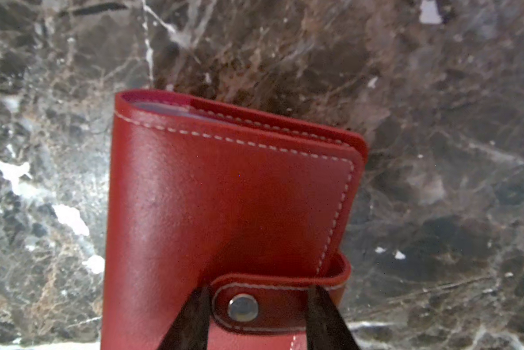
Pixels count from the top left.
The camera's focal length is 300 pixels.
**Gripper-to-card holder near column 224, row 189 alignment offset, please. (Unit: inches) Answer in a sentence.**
You point straight at the card holder after moving 0.3 inches left and 1.5 inches up.

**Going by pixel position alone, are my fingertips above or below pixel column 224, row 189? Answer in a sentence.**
The fingertips appear below pixel column 224, row 189 in the picture.

